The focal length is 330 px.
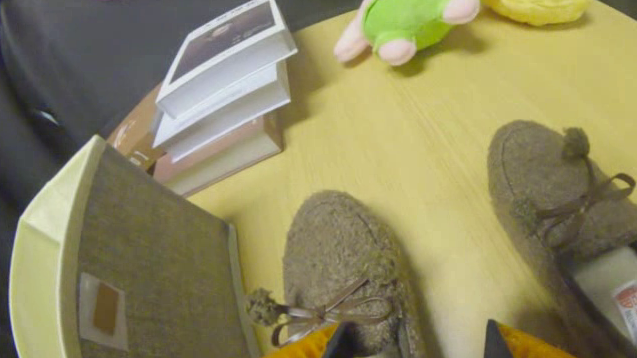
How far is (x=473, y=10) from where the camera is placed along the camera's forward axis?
28.9 centimetres

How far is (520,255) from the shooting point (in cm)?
18.0

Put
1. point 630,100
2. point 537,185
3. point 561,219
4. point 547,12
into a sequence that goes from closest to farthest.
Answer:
point 561,219, point 537,185, point 630,100, point 547,12

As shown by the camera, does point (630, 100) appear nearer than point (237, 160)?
Yes

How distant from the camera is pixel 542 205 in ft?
0.47

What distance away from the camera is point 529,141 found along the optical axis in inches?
6.98

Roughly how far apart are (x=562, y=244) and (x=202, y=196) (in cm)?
37.4

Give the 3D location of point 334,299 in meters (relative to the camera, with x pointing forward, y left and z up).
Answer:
(0.164, -0.005, -0.073)

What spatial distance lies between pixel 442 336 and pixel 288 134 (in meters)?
0.30

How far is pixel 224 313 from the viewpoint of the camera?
234mm

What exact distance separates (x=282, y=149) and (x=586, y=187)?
12.01 inches

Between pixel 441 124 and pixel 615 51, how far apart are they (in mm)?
288

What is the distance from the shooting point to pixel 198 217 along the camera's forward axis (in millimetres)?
280

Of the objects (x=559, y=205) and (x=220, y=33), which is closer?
(x=559, y=205)

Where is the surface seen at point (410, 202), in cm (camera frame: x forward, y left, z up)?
(25.3, -7.3, -2.1)

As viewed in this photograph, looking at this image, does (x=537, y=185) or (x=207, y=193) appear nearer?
(x=537, y=185)

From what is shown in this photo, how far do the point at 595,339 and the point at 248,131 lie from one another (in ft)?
1.18

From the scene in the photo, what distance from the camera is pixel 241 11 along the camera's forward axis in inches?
18.70

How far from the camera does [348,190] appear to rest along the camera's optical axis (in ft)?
0.95

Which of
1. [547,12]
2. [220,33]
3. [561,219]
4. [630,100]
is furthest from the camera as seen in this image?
[220,33]

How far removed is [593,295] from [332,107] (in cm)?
34.6

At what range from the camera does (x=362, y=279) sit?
16.6 centimetres

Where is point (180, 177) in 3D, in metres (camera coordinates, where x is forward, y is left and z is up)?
(0.372, 0.169, 0.005)
